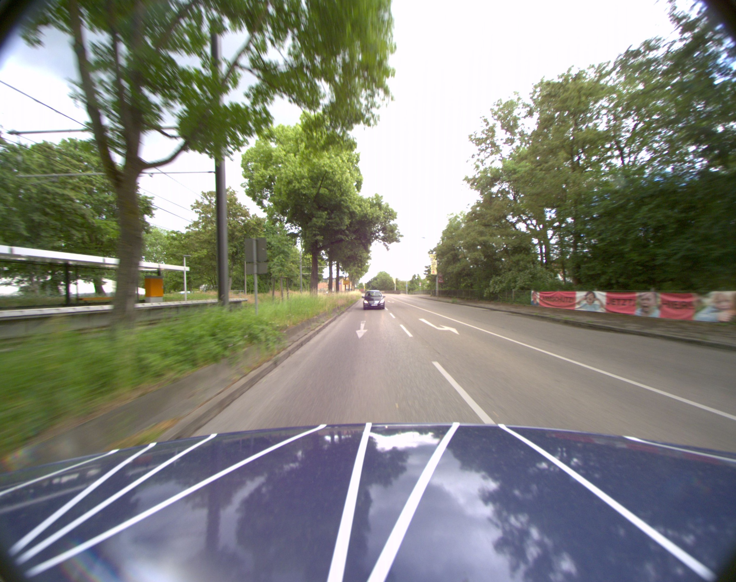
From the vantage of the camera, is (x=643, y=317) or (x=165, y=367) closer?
(x=165, y=367)

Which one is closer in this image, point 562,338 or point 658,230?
point 562,338

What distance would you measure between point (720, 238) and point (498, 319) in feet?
25.4

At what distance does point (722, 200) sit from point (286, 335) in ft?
59.9

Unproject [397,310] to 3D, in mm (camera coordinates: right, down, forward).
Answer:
(2129, 1265, 19621)

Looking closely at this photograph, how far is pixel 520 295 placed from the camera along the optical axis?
68.9ft

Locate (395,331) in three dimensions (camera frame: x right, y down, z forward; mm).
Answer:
(1050, 1478, 10213)

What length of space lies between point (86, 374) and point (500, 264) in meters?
26.6

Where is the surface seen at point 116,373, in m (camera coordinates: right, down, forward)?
(-2.81, 0.88, 2.87)

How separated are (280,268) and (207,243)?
84.9ft

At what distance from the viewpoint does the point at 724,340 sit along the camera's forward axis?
697 centimetres

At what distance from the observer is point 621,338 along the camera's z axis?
27.2 feet

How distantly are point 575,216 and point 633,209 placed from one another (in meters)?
3.43

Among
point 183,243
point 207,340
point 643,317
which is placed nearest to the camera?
point 207,340

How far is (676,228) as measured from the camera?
39.3ft

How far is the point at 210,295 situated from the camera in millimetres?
28377

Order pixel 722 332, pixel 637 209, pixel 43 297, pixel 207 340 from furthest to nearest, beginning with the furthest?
1. pixel 43 297
2. pixel 637 209
3. pixel 722 332
4. pixel 207 340

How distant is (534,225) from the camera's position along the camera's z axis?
24.2 metres

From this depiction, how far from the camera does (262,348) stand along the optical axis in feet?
19.1

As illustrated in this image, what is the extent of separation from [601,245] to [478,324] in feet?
24.3

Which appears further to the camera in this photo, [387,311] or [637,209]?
[387,311]

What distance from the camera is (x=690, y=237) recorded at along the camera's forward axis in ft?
32.3

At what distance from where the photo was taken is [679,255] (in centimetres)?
983
